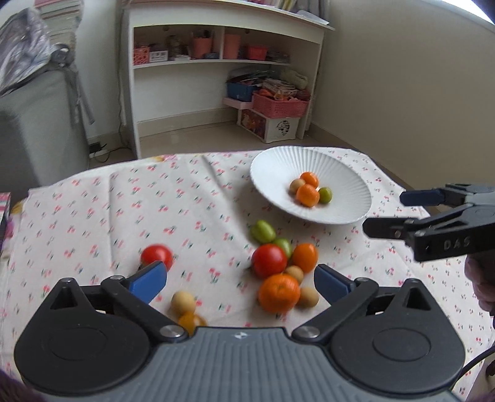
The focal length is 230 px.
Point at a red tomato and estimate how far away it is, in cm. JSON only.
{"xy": [269, 258], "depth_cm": 25.0}
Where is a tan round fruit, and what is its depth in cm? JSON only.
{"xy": [294, 271], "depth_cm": 25.6}
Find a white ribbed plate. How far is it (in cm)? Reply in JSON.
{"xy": [274, 168], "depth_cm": 40.2}
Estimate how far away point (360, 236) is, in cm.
33.0
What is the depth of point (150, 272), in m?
0.12
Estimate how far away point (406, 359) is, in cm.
3.9
